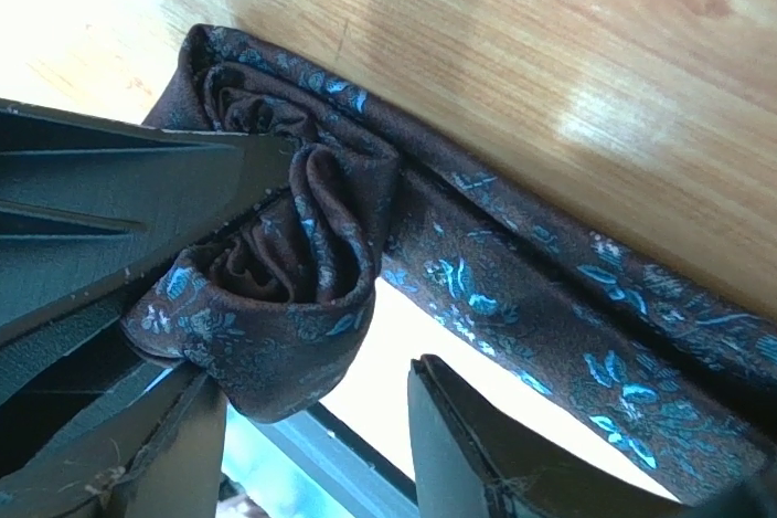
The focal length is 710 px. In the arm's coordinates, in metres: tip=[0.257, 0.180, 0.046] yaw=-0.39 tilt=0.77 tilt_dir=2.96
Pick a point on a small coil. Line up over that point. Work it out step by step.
Small coil: at (295, 259)
Where the gripper would land: (401, 280)
Offset right in the picture ~ -0.010 m
Offset up in the picture ~ 0.023 m
Picture right, in the arm's axes = (cos(yaw), sin(yaw)) = (cos(-0.39), sin(-0.39)) = (0.925, -0.380)
Picture up, in the arm's axes = (-sin(yaw), cos(yaw)) = (0.380, 0.925)
Move = offset right * picture right + offset up * picture up = -0.010 * (0.925, -0.380) + 0.023 * (0.380, 0.925) = (-0.001, 0.025) m
Goal = tip + move = (0.257, 0.180) + (-0.001, 0.025) = (0.256, 0.205) m
Length of the move = sqrt((-0.001)**2 + 0.025**2) = 0.025 m
Lined up before moving (within 0.02 m)? 0.025 >= 0.02, so no
